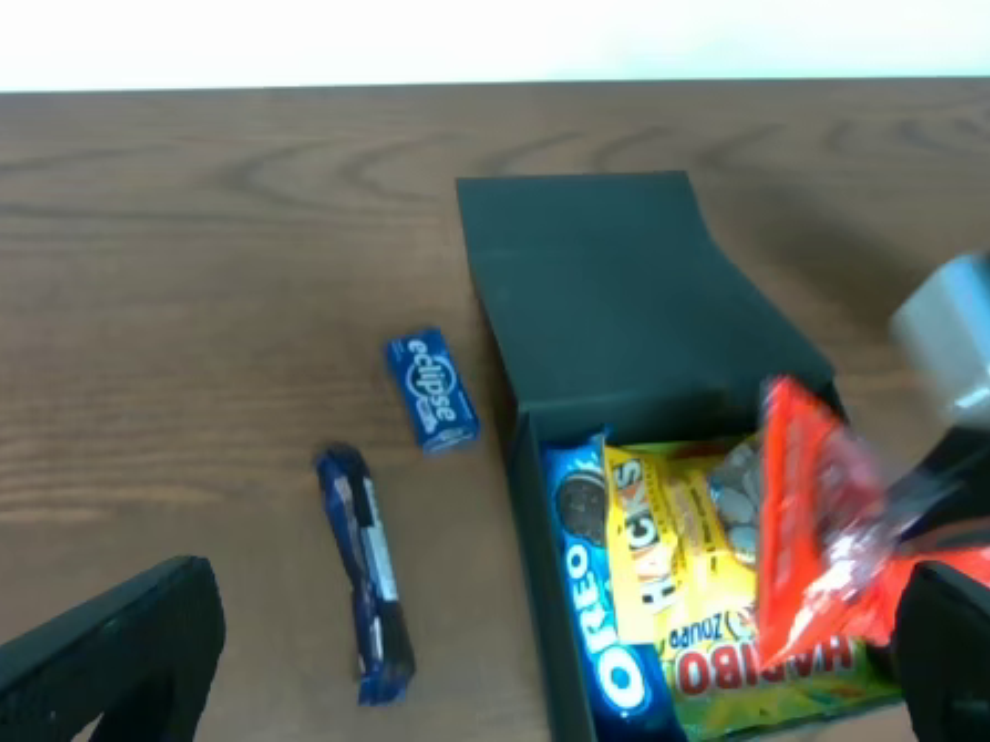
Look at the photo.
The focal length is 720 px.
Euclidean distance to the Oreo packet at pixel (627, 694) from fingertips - 314mm
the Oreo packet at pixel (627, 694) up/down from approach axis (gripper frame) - down by 253mm
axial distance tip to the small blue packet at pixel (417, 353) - 347mm
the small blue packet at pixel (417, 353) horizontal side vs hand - left
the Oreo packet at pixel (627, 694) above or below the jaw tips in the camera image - below
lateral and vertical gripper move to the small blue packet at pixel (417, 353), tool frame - left by 89mm, down by 139mm
